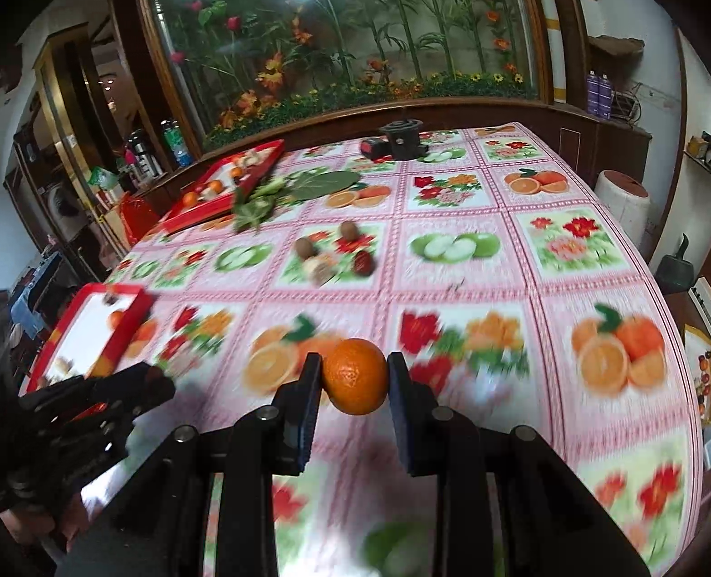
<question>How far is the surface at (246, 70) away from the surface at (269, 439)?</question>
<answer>1491 mm.</answer>
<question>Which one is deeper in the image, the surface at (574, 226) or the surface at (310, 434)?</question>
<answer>The surface at (574, 226).</answer>
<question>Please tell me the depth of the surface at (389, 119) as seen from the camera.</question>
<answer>1021 mm.</answer>
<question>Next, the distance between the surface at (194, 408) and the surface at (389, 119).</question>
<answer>1199 mm.</answer>
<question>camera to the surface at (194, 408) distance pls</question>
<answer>182 mm.</answer>
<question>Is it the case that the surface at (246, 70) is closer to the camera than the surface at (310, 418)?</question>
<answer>No.</answer>
